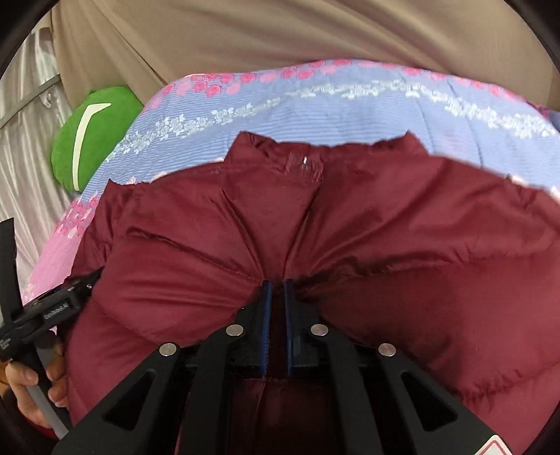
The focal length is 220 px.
**Question:** Length of the straight line joining the jacket at <403, 245> and the sheet at <315, 105> (centimetres)? Format: JSON
**Answer:** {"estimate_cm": 22.6}

**Question:** Length of the straight line joining the spot at pixel <406, 250> and the spot at pixel <363, 195> (centimetres)? Format: JSON
**Answer:** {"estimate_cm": 4.0}

**Question:** Length of the straight line joining the spot at pixel <306, 93> and the spot at pixel <433, 141> (centimetres)? Format: JSON
**Answer:** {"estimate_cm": 19.0}

**Question:** Length of the straight line joining the spot at pixel <430, 285> and the spot at pixel <171, 113> (centimetres)? Format: JSON
**Answer:** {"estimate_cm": 50.3}

**Question:** Okay, the jacket at <403, 245> versus the spot at pixel <306, 93>: which one's closer to the camera? Format: JSON
**Answer:** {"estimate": "jacket at <403, 245>"}

**Question:** The sheet at <315, 105> or the spot at pixel <428, 295>, farther from camera? Format: JSON
**Answer:** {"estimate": "sheet at <315, 105>"}

**Question:** What's the depth to the spot at pixel <430, 285> (centimetres)? Format: JSON
**Answer:** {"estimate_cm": 8.9}

**Question:** Which is farther from the spot the photo was taken from, the spot at pixel <406, 250> or the spot at pixel <433, 141>? Format: JSON
**Answer:** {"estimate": "spot at pixel <433, 141>"}

